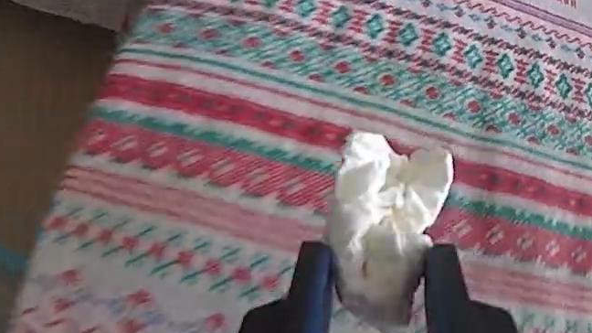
[request] If this photo were rotated 90 degrees clockwise, would the white tissue wad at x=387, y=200 end up nearer the top or bottom?
[reply] bottom
[request] Starting from the centre of the picture, which direction leads toward the white tissue wad, right or left?
[reply] right
